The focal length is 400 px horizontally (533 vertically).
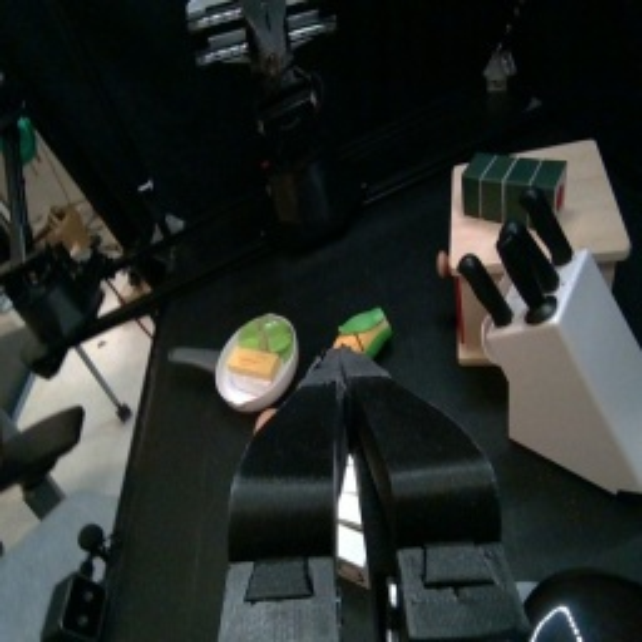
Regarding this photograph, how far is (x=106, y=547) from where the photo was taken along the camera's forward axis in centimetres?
46.5

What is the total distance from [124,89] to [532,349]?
0.853 m

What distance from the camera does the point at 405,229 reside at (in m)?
0.678

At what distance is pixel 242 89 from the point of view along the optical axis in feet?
2.748

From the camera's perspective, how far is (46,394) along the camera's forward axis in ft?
7.063

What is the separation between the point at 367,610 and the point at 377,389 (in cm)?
29.5

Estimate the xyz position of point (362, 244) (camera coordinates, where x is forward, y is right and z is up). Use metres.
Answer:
(0.691, 0.069, 0.098)

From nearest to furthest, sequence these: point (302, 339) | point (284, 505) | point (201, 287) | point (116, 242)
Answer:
point (284, 505) → point (302, 339) → point (201, 287) → point (116, 242)

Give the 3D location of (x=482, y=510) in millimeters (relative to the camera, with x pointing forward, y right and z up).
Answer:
(71, 29, -26)

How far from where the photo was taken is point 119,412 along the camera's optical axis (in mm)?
1826

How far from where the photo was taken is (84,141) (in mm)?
859

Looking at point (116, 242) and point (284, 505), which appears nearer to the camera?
point (284, 505)

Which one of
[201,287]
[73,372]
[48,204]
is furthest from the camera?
[48,204]

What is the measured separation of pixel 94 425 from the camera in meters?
1.856

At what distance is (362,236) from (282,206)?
0.153 m

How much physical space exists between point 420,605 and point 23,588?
797mm

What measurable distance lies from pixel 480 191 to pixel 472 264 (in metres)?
0.102

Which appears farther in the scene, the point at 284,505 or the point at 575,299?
the point at 575,299

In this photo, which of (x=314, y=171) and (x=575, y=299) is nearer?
(x=575, y=299)

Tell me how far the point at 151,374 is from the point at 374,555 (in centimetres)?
63.5

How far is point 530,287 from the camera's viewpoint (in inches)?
11.41

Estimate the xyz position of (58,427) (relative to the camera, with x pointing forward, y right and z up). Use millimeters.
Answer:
(790, -535, -165)

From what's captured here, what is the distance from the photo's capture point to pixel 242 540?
71 millimetres
